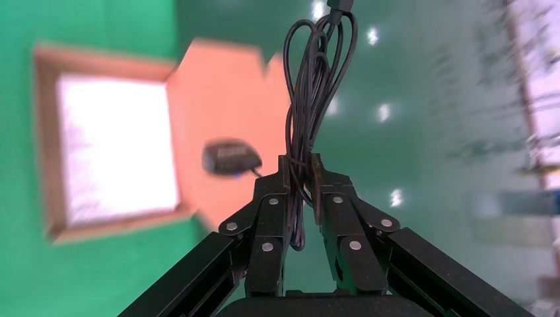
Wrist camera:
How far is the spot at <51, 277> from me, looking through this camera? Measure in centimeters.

The spot at <51, 277> sits about 35.3 cm away.

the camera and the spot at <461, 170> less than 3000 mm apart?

yes

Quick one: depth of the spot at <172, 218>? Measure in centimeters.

Close to 43.9 cm.

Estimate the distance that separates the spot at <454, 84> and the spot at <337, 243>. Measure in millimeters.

Straight line: 1450 mm.

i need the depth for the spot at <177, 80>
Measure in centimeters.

Roughly 45.5 cm from the viewpoint.

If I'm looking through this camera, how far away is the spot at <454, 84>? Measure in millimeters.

Maybe 1276 mm.

